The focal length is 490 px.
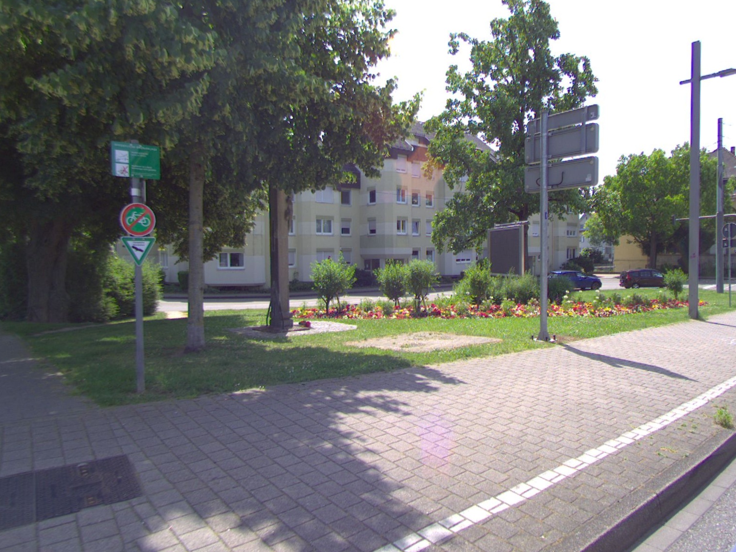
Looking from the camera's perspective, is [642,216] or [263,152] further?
[642,216]

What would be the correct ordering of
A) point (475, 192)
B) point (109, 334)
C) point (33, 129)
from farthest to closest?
point (475, 192) > point (109, 334) > point (33, 129)

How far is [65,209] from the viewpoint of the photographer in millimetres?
11472

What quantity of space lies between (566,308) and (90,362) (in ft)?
40.6

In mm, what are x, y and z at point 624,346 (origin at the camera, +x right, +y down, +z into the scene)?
(4401, 1164, 8149)

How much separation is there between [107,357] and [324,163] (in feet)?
13.7

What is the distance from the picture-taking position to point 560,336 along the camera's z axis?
9.16 meters

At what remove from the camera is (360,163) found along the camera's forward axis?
779 centimetres

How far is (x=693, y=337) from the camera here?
9349 millimetres

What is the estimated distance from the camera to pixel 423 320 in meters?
12.3

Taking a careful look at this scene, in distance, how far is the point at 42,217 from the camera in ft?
37.1

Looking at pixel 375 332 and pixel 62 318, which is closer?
pixel 375 332

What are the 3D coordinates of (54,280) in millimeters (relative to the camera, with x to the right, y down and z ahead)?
(-8691, 128, 13921)

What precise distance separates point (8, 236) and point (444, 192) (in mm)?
38580

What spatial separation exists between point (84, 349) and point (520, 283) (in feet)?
44.1

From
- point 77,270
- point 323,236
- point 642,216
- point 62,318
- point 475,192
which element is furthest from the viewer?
point 642,216

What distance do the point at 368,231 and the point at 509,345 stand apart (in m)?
37.9

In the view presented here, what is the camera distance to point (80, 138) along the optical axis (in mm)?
6589

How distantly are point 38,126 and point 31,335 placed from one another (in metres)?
5.13

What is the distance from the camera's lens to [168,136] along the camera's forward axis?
509cm

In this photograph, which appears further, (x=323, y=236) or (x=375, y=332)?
(x=323, y=236)

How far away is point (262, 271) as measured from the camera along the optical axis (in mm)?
40167

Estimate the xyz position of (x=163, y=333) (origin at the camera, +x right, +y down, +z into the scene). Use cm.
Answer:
(-409, 110, 994)
